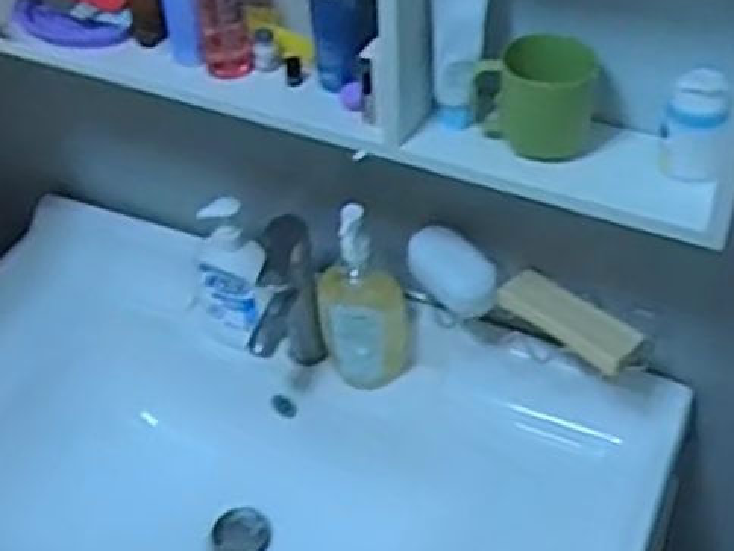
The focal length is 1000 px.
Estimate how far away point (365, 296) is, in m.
1.017
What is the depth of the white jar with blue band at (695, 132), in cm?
73.6
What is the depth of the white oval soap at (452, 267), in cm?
98.4
